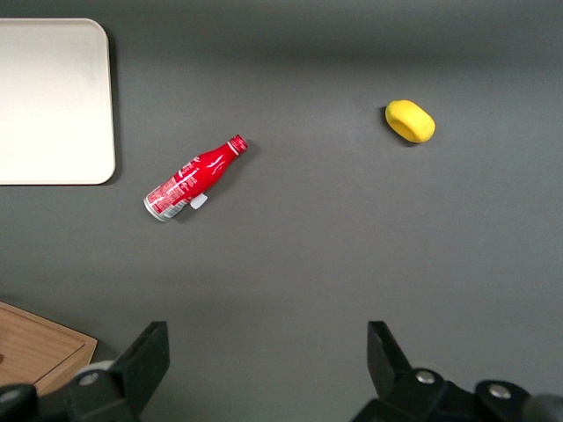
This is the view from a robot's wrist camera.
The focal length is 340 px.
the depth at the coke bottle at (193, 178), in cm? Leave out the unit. 53.3
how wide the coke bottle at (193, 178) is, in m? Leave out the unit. 0.051
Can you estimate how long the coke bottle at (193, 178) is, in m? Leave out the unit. 0.187
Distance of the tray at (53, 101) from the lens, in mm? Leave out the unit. 570
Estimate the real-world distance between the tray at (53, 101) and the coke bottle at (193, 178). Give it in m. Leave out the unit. 0.287
